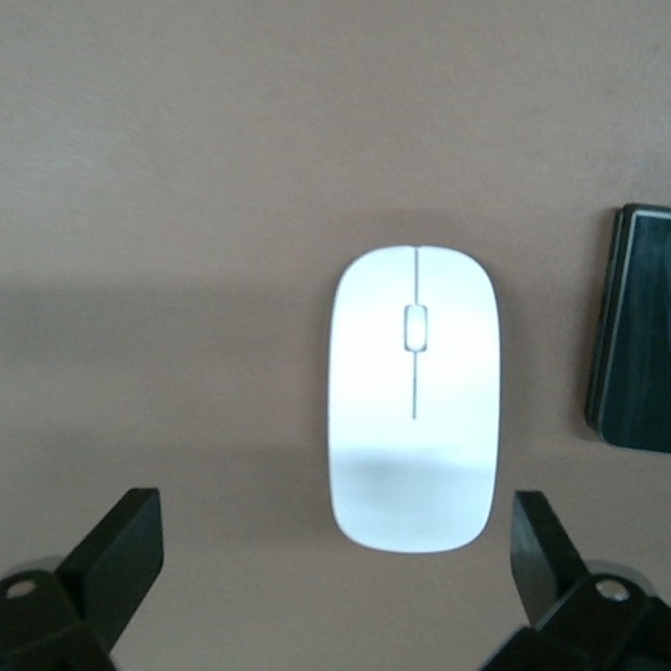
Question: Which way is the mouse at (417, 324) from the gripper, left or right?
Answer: right

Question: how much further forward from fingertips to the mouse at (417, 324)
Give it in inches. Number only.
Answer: 1.5

